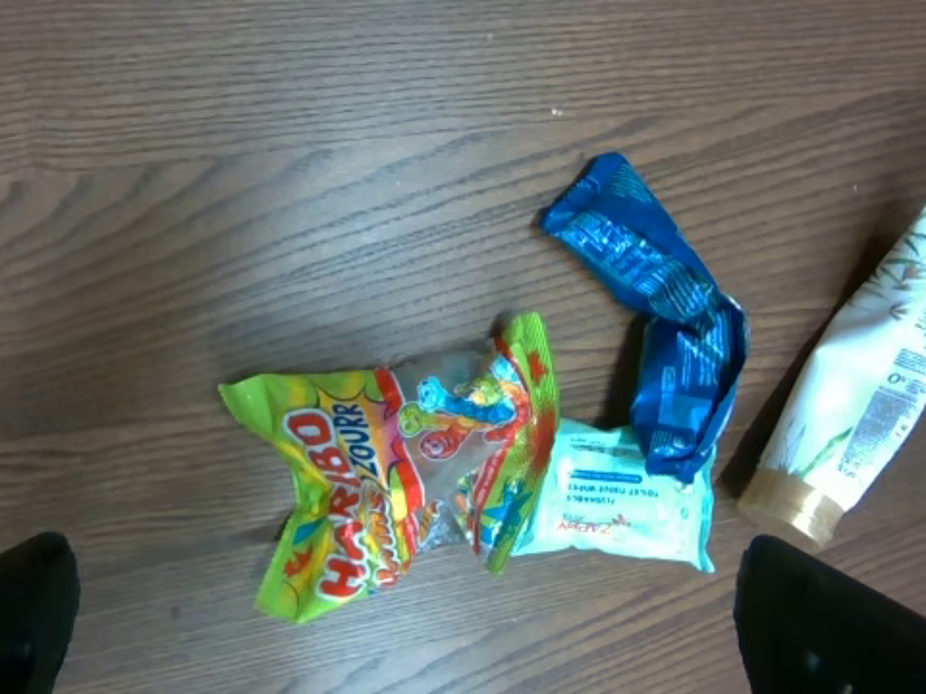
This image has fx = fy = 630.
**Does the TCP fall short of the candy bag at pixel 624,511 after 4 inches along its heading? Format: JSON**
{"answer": true}

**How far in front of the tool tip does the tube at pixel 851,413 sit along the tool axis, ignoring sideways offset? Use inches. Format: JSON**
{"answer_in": 9.0}

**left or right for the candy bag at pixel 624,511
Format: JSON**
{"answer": "right"}

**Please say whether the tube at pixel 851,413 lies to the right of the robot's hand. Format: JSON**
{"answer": true}

